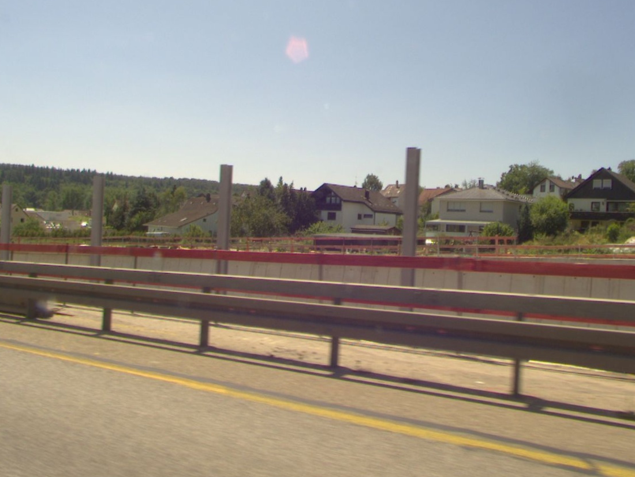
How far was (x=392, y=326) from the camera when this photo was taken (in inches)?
1350

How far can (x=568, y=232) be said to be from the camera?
76877 millimetres

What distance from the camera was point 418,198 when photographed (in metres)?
11.2

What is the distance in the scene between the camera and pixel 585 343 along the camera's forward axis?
2833cm

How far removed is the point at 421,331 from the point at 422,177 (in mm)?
23292

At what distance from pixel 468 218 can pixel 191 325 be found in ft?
239

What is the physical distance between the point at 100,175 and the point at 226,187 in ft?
16.2

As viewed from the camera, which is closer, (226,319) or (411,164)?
(226,319)

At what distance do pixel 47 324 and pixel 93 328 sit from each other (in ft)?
2.80

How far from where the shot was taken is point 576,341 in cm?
2857

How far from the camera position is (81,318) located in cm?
954

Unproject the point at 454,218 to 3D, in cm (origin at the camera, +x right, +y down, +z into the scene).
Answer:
(1928, -277, 7921)

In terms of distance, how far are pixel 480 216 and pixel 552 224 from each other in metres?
9.74

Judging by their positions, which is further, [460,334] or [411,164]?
[460,334]

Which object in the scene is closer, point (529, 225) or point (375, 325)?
point (375, 325)

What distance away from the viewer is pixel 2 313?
396 inches

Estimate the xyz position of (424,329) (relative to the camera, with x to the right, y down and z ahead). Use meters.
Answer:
(6.29, 5.07, 33.17)

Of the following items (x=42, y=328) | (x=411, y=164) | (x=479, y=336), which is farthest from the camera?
(x=479, y=336)

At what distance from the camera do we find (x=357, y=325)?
35644 mm

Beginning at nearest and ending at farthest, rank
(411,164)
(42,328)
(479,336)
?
1. (42,328)
2. (411,164)
3. (479,336)

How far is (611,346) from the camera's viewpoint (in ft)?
90.8

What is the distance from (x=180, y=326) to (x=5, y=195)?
13.8m

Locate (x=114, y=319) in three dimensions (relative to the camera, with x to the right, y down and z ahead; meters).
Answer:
(-3.30, 1.26, 9.37)
